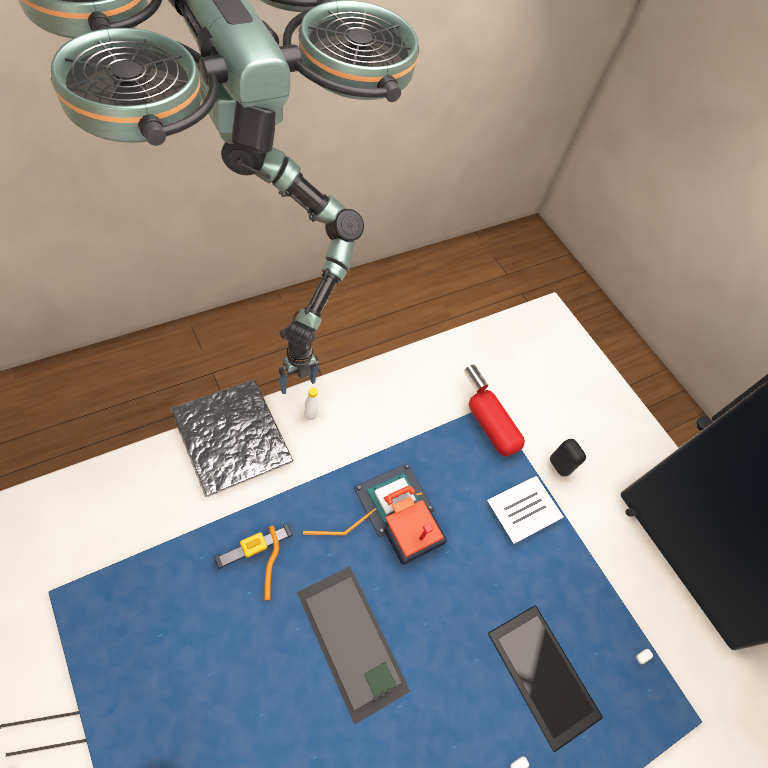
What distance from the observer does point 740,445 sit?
138.3 centimetres

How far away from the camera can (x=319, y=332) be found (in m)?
2.892

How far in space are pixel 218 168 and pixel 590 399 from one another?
5.154 feet

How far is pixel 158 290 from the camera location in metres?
2.599

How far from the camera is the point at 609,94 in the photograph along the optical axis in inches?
112.27

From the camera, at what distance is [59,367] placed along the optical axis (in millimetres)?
2595

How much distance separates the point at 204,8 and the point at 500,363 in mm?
1303

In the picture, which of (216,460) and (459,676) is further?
(216,460)

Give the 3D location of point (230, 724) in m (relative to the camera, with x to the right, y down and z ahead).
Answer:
(-0.348, 0.773, 1.366)

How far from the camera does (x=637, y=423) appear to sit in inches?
77.67

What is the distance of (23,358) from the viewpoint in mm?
2546

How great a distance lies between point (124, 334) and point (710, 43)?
107.05 inches

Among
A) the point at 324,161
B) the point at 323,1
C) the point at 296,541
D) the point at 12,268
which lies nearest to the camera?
the point at 323,1

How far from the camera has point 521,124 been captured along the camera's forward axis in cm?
284.7

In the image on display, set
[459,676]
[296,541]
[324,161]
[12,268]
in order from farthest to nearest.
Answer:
[324,161], [12,268], [296,541], [459,676]

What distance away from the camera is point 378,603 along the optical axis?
1550 millimetres

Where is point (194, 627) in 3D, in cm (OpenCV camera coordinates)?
(-45.9, 59.0, 145.8)

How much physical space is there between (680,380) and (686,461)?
1685 mm

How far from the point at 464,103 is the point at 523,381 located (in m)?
1.319

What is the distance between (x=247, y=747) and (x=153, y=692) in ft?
0.814

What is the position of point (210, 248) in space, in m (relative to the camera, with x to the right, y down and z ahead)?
(-0.733, -0.573, 2.543)

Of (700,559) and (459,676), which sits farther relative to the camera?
(700,559)

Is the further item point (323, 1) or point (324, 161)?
point (324, 161)
